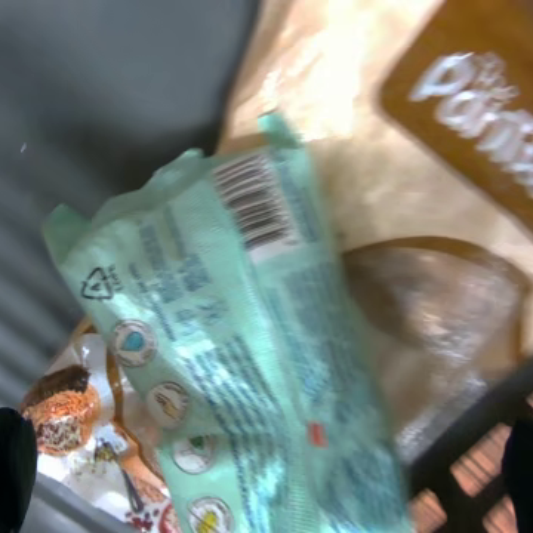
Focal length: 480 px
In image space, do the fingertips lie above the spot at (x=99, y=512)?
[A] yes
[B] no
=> [A] yes
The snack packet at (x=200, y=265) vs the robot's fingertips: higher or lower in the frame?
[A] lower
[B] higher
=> [B] higher
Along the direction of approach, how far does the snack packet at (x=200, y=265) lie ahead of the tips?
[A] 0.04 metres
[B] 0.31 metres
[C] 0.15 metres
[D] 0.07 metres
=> [A] 0.04 metres
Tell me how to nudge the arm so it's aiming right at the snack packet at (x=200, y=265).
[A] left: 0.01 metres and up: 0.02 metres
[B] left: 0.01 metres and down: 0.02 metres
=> [A] left: 0.01 metres and up: 0.02 metres
